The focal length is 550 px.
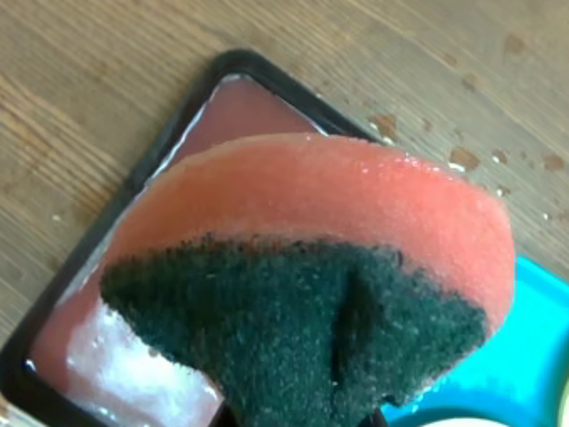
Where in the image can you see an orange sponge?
(313, 205)

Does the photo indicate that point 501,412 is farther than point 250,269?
Yes

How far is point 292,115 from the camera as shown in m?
0.400

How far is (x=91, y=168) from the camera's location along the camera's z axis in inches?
15.30

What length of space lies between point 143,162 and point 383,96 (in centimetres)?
18.6

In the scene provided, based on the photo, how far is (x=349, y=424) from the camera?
0.214ft

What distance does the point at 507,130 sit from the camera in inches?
16.73

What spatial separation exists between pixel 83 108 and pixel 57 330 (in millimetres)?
155

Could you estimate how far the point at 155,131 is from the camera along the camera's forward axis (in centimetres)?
39.4

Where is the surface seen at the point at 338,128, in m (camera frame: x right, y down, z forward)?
(0.040, -0.063, 0.403)

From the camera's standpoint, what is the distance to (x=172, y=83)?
0.396 metres

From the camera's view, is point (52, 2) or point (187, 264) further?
point (52, 2)

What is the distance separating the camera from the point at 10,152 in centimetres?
38.3

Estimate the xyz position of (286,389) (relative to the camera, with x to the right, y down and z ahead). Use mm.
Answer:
(0, 20, 65)

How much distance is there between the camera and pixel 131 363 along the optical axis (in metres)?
0.385

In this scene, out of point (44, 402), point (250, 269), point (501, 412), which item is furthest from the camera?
point (501, 412)
